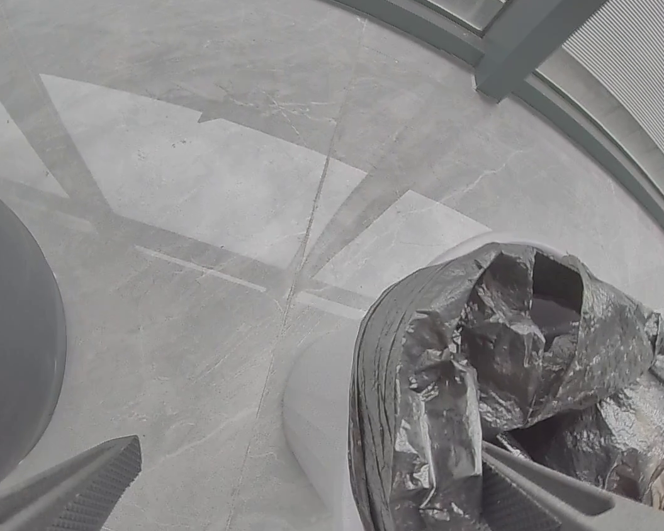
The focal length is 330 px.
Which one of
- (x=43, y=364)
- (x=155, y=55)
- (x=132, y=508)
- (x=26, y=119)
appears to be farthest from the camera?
(x=155, y=55)

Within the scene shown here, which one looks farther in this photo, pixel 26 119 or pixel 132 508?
pixel 26 119

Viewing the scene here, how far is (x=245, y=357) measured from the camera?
326 mm

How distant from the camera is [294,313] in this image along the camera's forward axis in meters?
0.359

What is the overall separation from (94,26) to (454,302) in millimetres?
643

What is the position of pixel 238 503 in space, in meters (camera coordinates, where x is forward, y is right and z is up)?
(0.278, -0.090, -0.245)

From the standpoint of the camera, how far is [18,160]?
287 mm

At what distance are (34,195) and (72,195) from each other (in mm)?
51

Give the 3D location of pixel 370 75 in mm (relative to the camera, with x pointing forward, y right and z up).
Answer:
(526, 73, 330)

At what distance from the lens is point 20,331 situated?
163 mm

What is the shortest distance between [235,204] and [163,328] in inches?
6.47

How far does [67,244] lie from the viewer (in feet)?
0.946

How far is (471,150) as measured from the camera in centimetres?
55.6

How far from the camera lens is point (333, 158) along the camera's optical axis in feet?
1.448

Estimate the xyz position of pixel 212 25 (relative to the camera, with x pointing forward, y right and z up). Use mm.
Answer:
(447, -186, 403)

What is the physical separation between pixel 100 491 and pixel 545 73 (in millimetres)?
1019

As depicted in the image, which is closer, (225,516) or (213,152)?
(225,516)

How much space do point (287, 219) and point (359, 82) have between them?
0.296 metres

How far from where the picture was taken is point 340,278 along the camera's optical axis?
39.1 centimetres

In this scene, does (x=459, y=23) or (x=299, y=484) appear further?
(x=459, y=23)

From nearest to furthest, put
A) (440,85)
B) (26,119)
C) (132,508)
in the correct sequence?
(132,508) < (26,119) < (440,85)

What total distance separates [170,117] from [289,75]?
0.197 metres

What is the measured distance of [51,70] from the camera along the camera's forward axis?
0.331 meters
